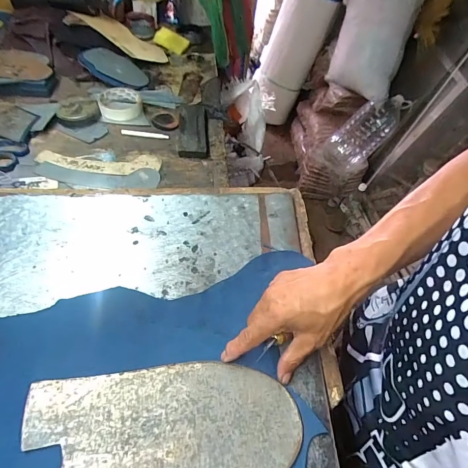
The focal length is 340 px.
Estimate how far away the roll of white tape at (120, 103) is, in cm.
70.1
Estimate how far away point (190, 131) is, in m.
0.664
